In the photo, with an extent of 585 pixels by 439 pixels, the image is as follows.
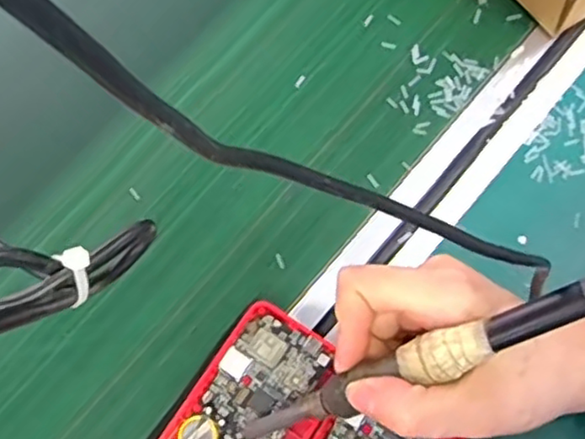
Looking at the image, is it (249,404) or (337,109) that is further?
(337,109)

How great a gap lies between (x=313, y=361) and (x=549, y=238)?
6.01 inches

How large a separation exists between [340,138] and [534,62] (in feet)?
0.437

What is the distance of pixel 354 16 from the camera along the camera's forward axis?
43.9 centimetres

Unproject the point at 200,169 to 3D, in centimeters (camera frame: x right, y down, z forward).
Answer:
(-5.9, -3.1, 40.3)

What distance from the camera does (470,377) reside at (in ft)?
0.862

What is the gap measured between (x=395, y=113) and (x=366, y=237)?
0.281 feet

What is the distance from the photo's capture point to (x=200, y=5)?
57.6 cm

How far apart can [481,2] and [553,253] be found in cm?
17.8

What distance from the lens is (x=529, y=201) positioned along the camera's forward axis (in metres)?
0.383

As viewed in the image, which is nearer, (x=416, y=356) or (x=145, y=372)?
(x=416, y=356)

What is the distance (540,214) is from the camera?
37.9 cm

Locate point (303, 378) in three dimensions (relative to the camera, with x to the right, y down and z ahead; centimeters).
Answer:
(0.5, 8.2, 33.4)

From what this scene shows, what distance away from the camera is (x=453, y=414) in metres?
0.258

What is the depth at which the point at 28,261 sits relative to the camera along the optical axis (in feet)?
0.597

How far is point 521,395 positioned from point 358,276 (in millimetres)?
80

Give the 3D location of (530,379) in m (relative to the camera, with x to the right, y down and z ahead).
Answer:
(0.096, 0.065, 0.267)

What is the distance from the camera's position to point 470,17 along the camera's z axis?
437 mm

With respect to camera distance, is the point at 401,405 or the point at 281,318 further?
the point at 281,318

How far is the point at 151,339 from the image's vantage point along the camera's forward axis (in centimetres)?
37.6

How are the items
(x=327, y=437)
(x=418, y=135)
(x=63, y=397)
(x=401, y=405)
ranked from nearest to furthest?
(x=401, y=405) < (x=327, y=437) < (x=63, y=397) < (x=418, y=135)

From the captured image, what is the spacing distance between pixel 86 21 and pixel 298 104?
0.249 metres

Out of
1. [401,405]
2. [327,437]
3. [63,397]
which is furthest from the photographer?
[63,397]
